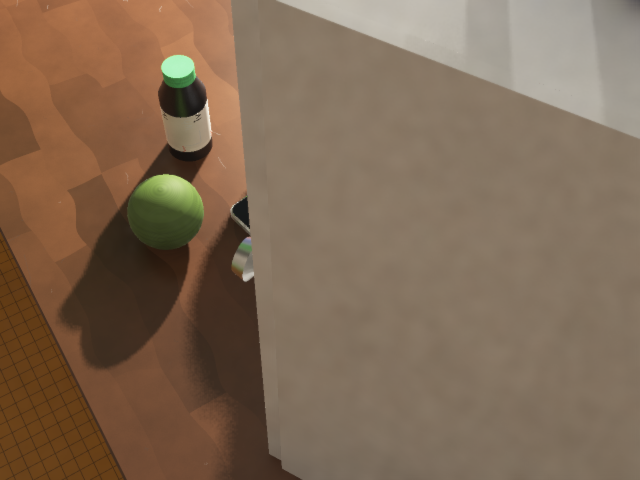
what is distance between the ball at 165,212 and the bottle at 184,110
roughly 4.4 in
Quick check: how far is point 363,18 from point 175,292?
roughly 20.6 in
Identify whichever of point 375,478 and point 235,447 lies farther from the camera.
point 235,447
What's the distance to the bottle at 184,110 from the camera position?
roughly 31.3 in
